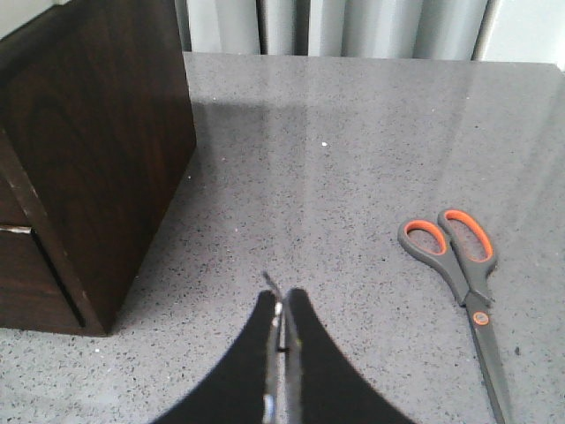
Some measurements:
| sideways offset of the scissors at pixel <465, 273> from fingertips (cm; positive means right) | 14.9 |
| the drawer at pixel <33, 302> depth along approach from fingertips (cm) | 15.3 |
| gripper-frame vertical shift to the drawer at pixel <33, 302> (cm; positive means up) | -9.3 |
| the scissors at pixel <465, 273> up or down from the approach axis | down |
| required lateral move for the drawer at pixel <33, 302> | left |
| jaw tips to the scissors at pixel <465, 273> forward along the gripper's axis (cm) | 21.0 |
